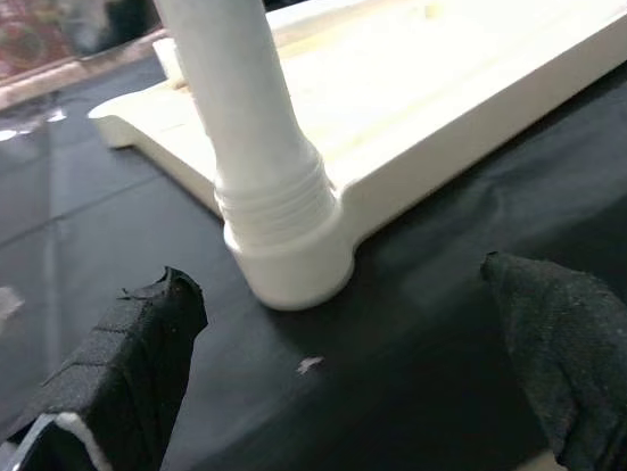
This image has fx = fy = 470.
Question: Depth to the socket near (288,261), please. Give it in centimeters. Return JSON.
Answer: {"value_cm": 18.0}

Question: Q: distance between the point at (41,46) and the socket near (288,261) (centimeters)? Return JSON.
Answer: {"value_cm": 111.8}

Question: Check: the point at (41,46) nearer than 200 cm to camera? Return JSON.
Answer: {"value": true}

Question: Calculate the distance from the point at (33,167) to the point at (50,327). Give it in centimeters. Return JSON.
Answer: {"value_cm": 30.3}

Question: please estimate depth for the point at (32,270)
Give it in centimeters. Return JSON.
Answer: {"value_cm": 30.0}

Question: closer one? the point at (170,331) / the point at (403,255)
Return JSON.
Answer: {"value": "point at (170,331)"}

